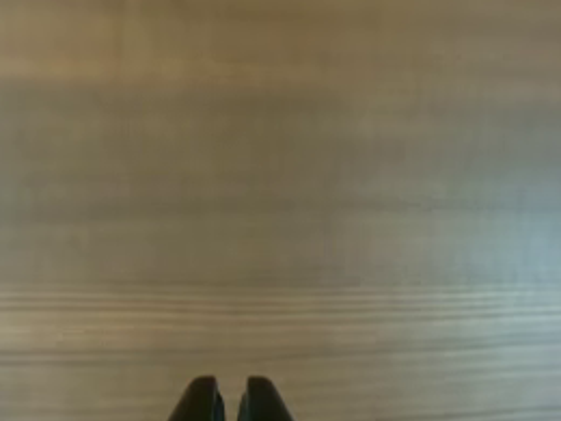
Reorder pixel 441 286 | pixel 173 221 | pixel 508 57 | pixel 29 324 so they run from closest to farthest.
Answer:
pixel 29 324 < pixel 173 221 < pixel 441 286 < pixel 508 57

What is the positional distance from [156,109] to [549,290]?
0.280 m

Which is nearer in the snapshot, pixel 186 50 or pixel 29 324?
pixel 29 324

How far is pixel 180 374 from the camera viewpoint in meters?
0.394

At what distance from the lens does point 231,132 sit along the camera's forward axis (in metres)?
0.425

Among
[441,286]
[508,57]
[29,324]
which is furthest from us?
[508,57]

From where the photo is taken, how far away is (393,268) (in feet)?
1.449

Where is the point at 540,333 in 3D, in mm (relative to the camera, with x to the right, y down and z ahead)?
(166, 78, 465)

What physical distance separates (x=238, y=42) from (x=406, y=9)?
12.4 centimetres

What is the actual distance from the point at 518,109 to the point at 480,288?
0.129 metres

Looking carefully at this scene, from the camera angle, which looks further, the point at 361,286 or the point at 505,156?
the point at 505,156

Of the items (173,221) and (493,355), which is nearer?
(173,221)

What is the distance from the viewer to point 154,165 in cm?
40.8

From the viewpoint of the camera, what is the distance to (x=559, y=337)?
0.469 metres

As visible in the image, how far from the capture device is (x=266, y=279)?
0.417 metres

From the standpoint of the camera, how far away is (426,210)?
456 millimetres

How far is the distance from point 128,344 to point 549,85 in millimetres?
338

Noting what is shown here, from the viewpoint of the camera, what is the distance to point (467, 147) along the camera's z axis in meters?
0.473

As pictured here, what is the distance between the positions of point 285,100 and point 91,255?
15.3cm

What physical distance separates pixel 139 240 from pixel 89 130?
7.0 cm

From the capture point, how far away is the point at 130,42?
0.416m

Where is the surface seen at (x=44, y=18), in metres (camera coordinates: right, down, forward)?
(-0.141, -0.114, 0.403)

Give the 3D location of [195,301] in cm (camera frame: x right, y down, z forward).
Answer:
(-4.9, 5.1, 40.3)
